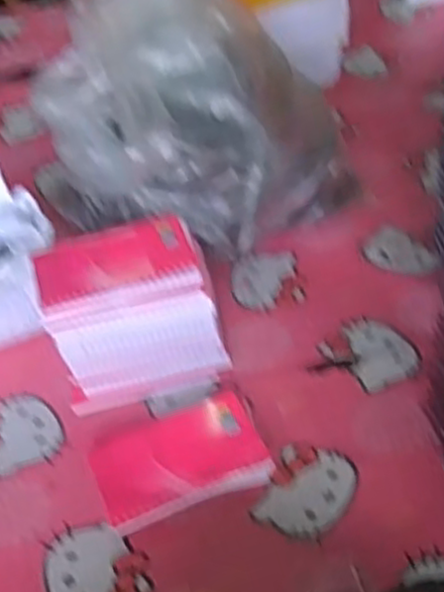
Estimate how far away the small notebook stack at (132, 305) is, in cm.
65.0
